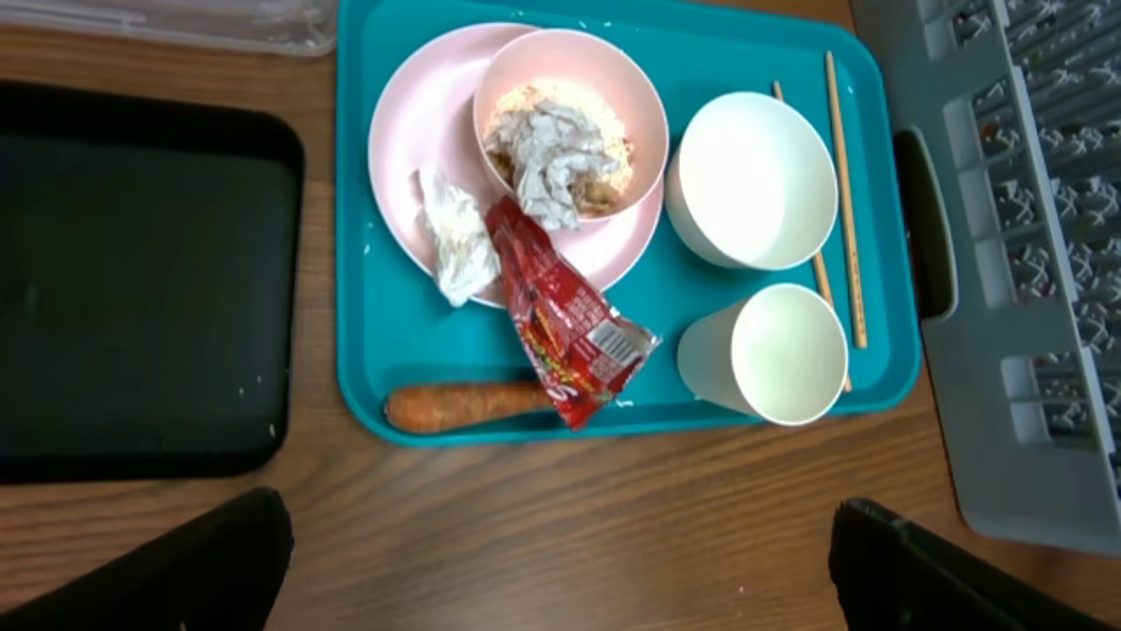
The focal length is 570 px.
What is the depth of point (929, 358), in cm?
44.5
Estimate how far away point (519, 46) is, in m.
0.326
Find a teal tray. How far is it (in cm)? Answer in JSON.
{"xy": [710, 51], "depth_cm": 42.7}
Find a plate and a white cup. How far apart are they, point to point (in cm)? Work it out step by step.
Plate: pixel (423, 132), depth ~ 34.8 cm
White cup: pixel (761, 351), depth ~ 32.8 cm
Offset in the image plane ~ 24.0 cm
Depth offset = 34.8 - 32.8 = 2.0 cm
Total distance = sqrt(offset in the image plane**2 + depth offset**2) = sqrt(24.0**2 + 2.0**2) = 24.1 cm
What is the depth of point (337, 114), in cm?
33.0
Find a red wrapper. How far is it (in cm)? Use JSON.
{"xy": [585, 344], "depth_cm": 31.3}
